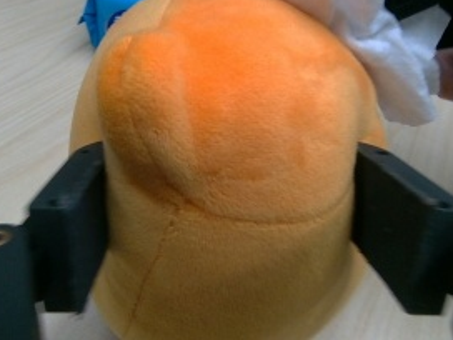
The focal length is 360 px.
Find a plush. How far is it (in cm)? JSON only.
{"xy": [227, 104], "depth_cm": 7.0}
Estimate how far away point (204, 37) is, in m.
0.074
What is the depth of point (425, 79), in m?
0.122
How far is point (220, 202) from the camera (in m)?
0.072
